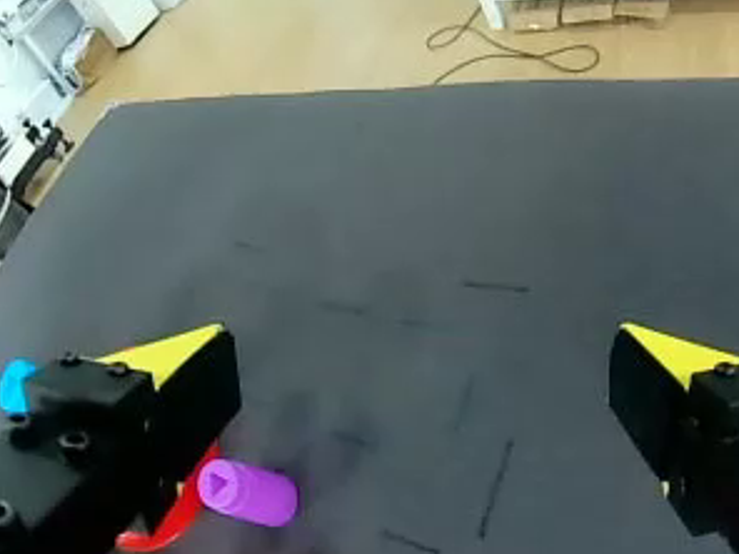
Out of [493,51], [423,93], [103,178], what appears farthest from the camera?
[493,51]

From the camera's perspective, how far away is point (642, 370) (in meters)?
0.09

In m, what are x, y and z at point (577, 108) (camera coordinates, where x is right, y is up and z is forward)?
(0.154, 0.121, 0.354)

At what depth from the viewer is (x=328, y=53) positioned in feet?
6.67

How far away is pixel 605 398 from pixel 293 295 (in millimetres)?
231

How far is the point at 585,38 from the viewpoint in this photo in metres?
1.37

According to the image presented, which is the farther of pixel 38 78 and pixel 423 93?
pixel 38 78

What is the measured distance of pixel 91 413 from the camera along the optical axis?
0.246 feet

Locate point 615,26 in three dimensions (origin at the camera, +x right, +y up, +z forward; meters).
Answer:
(0.734, 0.732, 1.324)

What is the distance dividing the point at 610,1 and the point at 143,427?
167.4cm

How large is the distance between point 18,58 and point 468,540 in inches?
184.91

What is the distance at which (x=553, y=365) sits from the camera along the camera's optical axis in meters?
0.28

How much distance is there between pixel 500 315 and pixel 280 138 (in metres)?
0.31

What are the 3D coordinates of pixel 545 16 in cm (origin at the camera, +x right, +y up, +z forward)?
(55.0, 81.3, 144.9)

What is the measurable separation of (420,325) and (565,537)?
158 millimetres

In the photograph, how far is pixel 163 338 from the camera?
17.33 inches

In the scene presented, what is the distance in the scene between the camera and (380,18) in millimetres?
1985

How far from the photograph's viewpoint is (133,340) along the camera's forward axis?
459 mm

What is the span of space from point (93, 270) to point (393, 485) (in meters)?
0.44

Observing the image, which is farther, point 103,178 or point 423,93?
point 103,178

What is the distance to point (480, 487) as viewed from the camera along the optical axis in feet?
0.86

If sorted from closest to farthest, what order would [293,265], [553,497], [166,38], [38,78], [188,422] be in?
[188,422], [553,497], [293,265], [166,38], [38,78]

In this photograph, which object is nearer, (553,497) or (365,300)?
(553,497)
